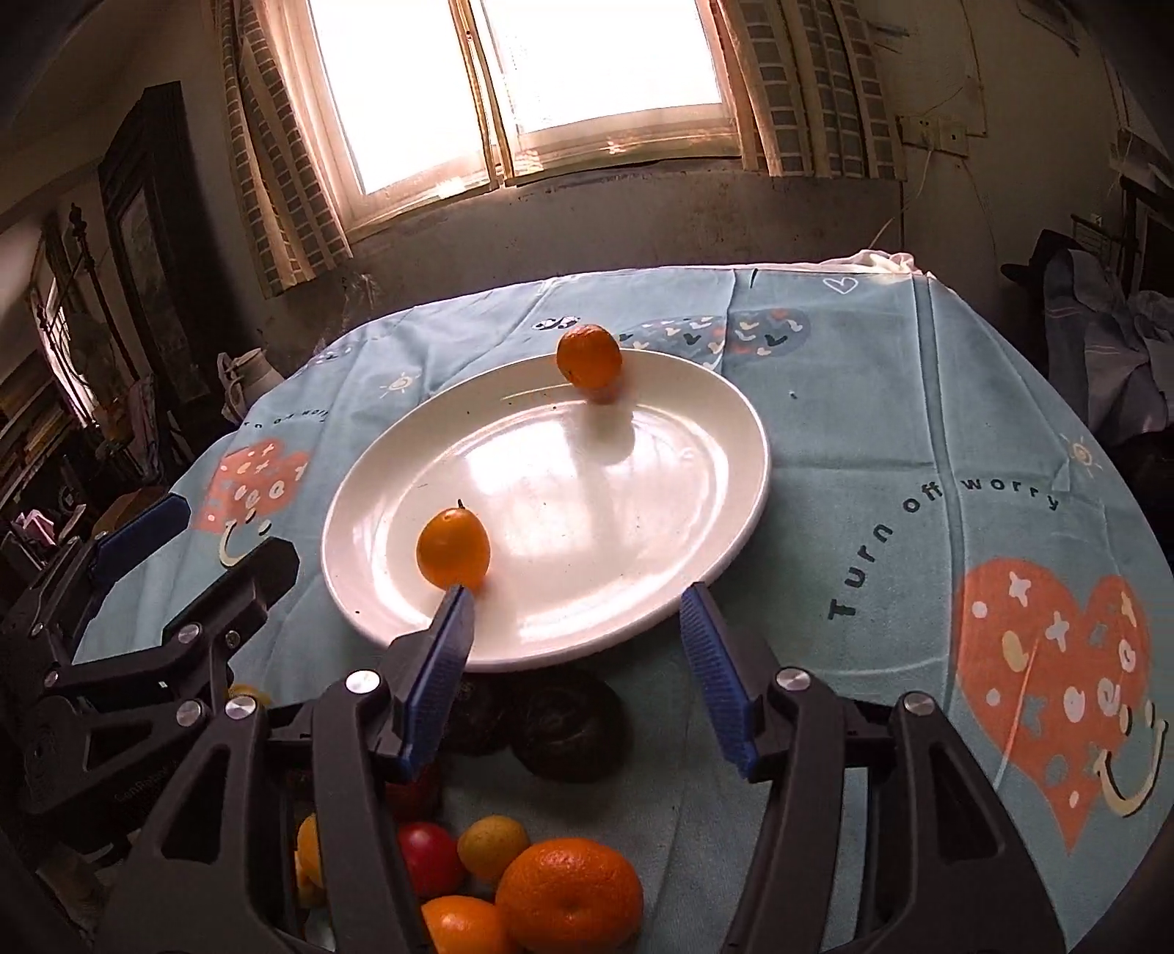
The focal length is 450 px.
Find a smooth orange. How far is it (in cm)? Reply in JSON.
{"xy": [454, 541], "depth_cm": 19.8}
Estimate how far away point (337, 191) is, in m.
0.965
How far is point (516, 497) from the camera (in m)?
0.262
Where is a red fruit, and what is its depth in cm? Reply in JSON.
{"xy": [425, 846], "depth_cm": 11.0}
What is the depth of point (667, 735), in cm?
14.7
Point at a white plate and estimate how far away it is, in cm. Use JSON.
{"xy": [605, 508], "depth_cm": 23.9}
